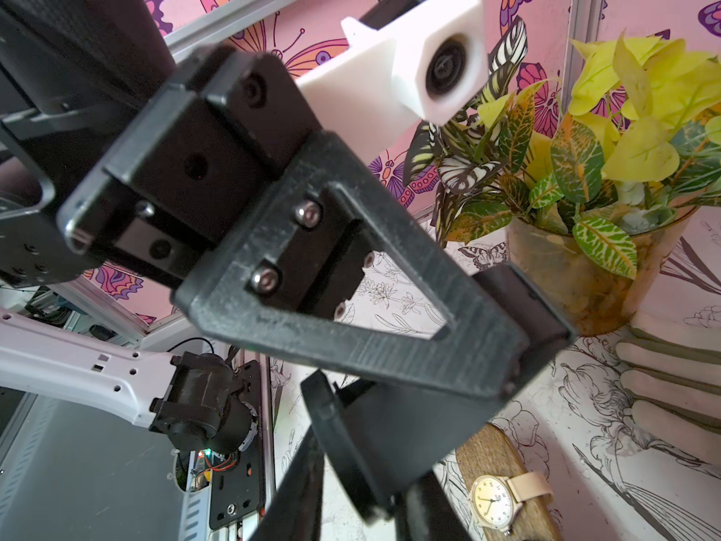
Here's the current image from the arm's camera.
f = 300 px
point (106,487) depth (centimeters): 45.8
estimated depth of point (256,311) (centimeters): 7.6
depth margin point (94,505) over point (191,388) (centimeters): 10.2
depth order point (333,162) vs point (2,380) - farther: point (2,380)
depth at point (66,339) (centimeters): 29.9
